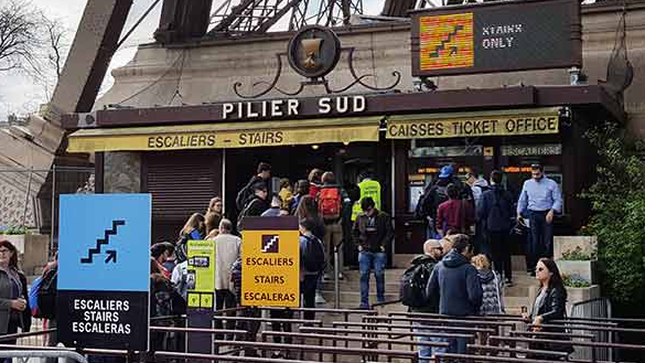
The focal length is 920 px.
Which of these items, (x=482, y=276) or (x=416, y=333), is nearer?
(x=416, y=333)

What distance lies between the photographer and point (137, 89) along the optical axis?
1081 inches

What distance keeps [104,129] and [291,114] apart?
494cm

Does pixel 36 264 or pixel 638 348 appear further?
pixel 36 264

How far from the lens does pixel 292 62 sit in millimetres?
22079

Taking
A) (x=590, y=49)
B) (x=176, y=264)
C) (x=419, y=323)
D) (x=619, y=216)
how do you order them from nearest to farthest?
(x=419, y=323) < (x=176, y=264) < (x=619, y=216) < (x=590, y=49)

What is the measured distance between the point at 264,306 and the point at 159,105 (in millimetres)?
16780

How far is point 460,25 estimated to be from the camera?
65.4ft

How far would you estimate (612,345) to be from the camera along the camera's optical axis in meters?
7.95

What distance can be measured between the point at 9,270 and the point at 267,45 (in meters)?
17.1

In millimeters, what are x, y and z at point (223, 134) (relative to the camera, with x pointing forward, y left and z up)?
(20400, 2223, 1063)

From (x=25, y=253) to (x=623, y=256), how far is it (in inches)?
440

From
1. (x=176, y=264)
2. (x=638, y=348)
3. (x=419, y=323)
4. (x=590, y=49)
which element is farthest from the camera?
(x=590, y=49)

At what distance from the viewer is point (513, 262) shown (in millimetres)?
18026

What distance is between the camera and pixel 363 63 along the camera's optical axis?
25.1m

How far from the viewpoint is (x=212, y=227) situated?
43.9ft

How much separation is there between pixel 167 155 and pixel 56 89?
13.6 feet

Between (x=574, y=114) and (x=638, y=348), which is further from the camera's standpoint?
(x=574, y=114)

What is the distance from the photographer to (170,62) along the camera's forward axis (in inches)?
1073

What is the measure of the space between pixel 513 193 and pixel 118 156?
9560 mm

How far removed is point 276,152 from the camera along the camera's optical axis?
832 inches

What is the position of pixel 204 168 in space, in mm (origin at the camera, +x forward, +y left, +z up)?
(21114, 2735, 310)

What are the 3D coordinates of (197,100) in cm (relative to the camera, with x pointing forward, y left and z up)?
(2644, 362, 234)
